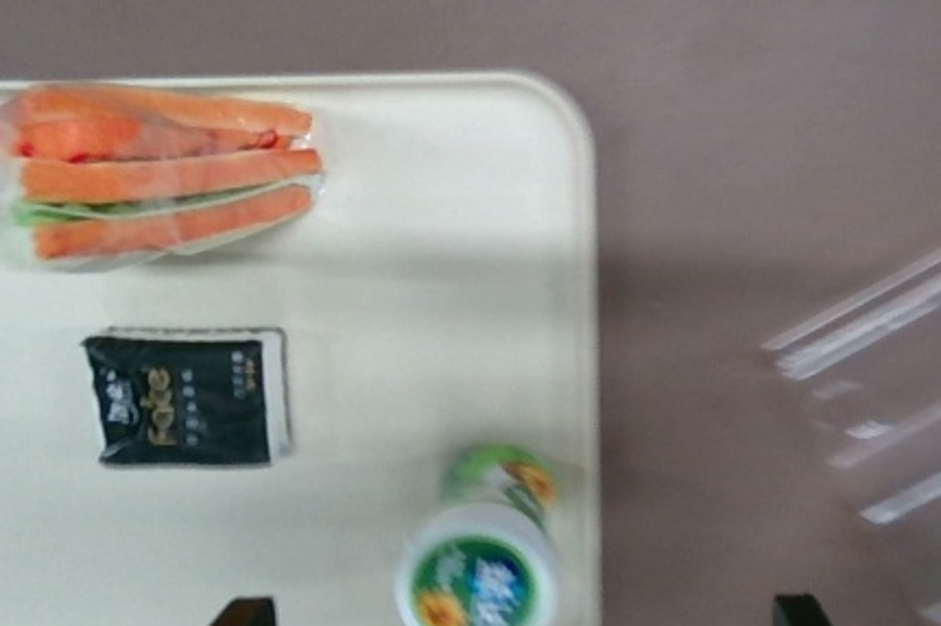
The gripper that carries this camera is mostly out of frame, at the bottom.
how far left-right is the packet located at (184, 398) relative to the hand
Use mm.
152 mm left, roughly.
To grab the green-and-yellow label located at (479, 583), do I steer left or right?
My answer: left.
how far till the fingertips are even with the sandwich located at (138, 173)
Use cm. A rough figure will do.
13 cm from the fingertips.
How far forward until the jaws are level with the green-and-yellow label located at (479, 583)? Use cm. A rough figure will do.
It's 13 cm.
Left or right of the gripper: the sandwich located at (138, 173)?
Left, as far as I can tell.
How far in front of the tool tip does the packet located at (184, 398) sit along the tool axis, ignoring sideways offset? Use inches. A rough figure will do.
About 7 in, forward only.
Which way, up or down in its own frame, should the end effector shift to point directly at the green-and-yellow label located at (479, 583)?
It's down in the gripper's frame.
